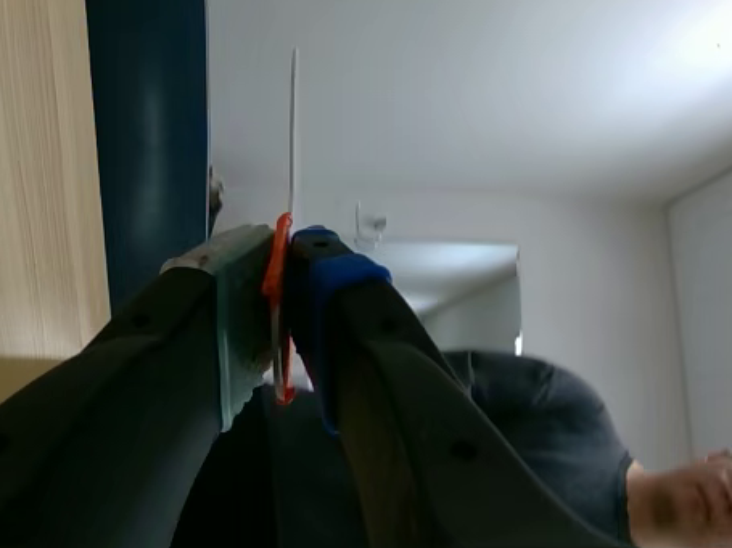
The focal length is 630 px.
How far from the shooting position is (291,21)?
151.3 cm

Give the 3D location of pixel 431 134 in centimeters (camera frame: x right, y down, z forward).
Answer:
(22.3, -47.8, 213.5)

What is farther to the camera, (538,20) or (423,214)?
(423,214)

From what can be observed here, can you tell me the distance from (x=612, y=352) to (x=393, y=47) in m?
1.637

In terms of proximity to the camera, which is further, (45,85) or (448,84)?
(448,84)

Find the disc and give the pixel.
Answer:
[295,127]

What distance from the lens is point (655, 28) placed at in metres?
1.510

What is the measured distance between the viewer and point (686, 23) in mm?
1486

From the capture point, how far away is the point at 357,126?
2.088 m

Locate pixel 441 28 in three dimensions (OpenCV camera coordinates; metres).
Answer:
(0.187, -0.611, 1.533)

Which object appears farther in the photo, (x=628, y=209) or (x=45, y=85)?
(x=628, y=209)

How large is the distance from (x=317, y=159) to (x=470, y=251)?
79.4cm

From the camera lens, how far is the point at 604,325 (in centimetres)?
263.1

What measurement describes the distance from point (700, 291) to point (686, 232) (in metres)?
0.252

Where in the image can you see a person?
(576,479)

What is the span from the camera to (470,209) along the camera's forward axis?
2712 mm

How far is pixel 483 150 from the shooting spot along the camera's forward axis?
7.372 feet

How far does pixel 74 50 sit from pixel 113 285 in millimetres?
216

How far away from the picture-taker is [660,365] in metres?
2.599
